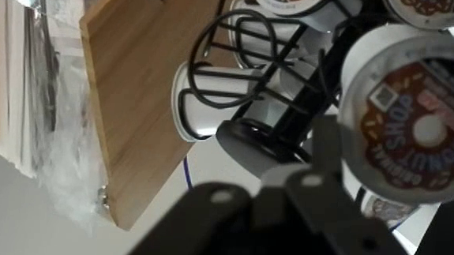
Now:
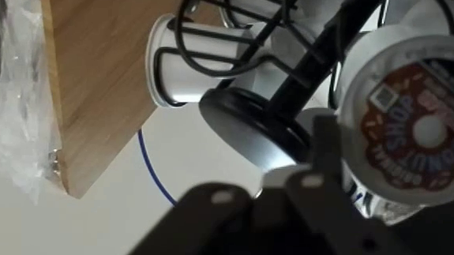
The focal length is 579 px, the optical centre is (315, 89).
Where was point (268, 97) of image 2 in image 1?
[272, 125]
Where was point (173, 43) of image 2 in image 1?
[188, 85]
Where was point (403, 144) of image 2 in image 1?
moved
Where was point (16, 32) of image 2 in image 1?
[67, 86]
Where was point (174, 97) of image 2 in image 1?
[198, 131]
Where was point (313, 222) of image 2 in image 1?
on the gripper
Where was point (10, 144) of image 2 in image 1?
[67, 185]
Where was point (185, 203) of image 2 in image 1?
on the gripper
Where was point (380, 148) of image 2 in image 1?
moved
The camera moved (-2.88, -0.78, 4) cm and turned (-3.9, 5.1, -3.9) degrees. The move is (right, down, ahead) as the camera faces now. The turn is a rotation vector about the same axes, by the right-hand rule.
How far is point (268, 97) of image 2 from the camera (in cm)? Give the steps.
Match in image 1: (272, 125)
Lens distortion: small
Corrected for the turn = (272, 125) rotated by (3.9, -5.1, 3.9) degrees = (219, 81)
Parallax in x = 219 − 268 = -49 px
Pixels from centre = 219 − 315 = -96 px
Depth = (focal length × move right − pixels from centre × move ahead) ÷ parallax = (579 × (-2.88) − (-96) × 4) ÷ (-49) = (-1667.52 − (-384)) ÷ (-49) = -1283.52 ÷ (-49) = 26.2 cm
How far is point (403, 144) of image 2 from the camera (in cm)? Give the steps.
Match in image 1: it moved, so can't triangulate
Depth by eye ≈ 15.9 cm
